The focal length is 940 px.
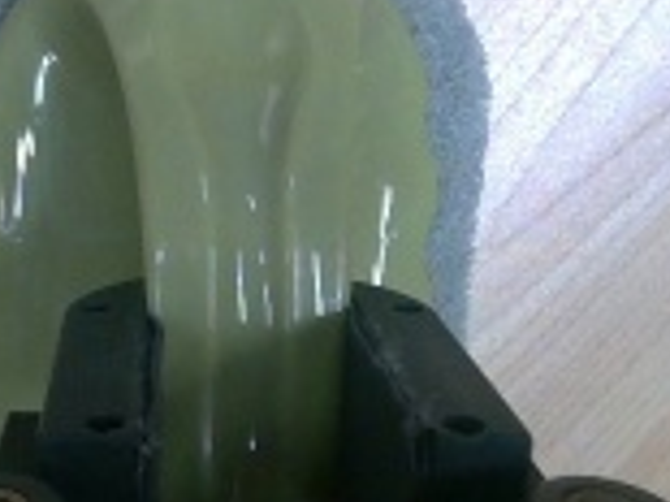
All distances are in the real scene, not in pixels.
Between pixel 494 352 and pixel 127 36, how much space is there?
94 millimetres

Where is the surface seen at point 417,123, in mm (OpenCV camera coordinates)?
(10, -16, 128)

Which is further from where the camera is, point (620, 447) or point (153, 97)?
point (620, 447)

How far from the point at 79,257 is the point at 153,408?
35mm

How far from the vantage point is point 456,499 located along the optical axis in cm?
7.8

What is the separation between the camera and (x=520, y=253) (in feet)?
0.545

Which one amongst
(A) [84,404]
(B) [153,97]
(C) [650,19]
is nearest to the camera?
(A) [84,404]

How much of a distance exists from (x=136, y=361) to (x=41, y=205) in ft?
0.123

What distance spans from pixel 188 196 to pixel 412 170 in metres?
0.039

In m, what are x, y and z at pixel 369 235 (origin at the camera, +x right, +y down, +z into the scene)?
(0.004, -0.002, 0.119)

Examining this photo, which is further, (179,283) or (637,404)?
(637,404)

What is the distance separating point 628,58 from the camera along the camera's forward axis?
0.541ft

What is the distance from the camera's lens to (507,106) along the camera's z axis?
6.35 inches

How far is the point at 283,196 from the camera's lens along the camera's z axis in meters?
0.100

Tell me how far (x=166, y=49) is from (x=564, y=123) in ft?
0.277

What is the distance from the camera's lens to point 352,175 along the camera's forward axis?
0.377ft

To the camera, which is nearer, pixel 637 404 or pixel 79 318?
pixel 79 318

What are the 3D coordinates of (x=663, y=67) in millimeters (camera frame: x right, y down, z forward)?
(51, -29, 167)

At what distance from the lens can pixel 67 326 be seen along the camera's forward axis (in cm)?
9.2

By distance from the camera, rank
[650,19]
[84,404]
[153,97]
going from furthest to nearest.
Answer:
[650,19] → [153,97] → [84,404]

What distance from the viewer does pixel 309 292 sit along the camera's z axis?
10.0 centimetres

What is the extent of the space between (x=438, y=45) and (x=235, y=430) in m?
0.077

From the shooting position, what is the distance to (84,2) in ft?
0.340
